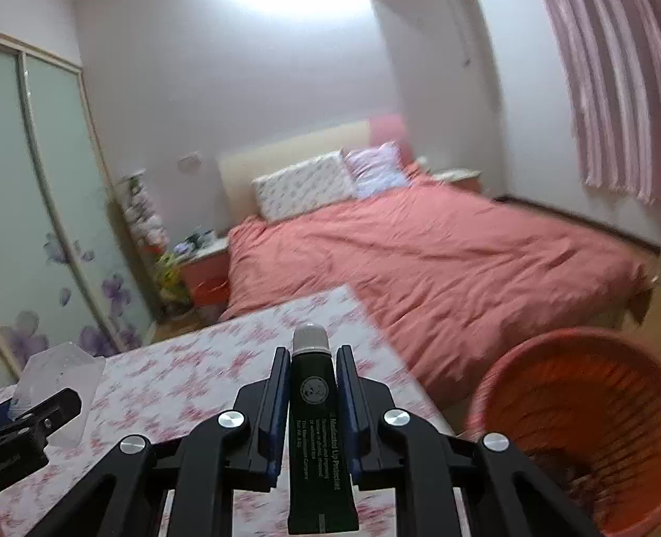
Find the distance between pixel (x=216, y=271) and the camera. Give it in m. about 2.140 m
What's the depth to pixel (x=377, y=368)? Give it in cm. about 36.0 cm
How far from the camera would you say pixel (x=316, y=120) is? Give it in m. about 2.313 m
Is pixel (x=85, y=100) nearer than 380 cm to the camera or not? yes
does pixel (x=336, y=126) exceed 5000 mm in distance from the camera no
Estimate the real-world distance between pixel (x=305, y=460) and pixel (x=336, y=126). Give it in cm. about 255.3 cm
